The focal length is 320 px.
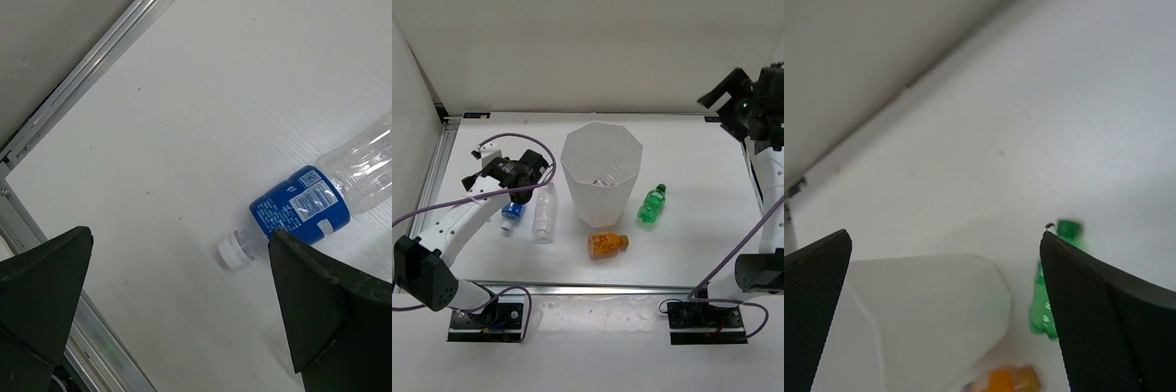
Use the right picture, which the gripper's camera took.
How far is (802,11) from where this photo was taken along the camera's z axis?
0.417m

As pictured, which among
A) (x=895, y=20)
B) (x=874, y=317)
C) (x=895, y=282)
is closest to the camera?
(x=874, y=317)

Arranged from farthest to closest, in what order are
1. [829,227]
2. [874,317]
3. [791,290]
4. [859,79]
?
[829,227] → [859,79] → [874,317] → [791,290]

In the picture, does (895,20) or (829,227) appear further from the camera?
(829,227)

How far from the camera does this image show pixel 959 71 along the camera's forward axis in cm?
57.5

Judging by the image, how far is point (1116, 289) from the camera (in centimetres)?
8.4

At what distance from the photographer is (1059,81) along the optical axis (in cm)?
47.8

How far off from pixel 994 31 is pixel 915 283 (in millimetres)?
426

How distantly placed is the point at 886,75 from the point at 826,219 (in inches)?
16.66

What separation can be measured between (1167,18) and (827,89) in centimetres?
54.2

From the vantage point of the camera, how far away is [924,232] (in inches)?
24.52

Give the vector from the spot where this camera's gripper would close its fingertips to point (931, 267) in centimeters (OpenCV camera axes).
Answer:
(-4.7, 7.5, 26.5)

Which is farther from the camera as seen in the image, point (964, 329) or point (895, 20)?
point (895, 20)

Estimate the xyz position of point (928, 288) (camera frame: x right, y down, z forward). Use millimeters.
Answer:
(-61, 108, 369)

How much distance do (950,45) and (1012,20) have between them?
12.6 cm

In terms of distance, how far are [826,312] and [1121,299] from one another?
0.342 ft

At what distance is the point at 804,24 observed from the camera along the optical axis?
0.435m

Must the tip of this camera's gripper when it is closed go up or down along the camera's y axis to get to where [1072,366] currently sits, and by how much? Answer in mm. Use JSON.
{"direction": "down", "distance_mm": 39}

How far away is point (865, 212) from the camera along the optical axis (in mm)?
720

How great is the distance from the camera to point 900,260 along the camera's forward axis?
1.300 feet

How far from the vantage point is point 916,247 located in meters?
0.634

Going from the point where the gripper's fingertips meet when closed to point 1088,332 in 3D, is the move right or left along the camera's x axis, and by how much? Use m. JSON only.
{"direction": "right", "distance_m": 0.049}

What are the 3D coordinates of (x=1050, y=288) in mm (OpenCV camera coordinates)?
(29, 38, 135)

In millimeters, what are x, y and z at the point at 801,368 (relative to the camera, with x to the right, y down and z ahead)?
(-59, 57, 100)

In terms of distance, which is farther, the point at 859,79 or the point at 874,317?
the point at 859,79

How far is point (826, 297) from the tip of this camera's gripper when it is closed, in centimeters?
5.6

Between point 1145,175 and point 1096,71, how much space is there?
0.157 m
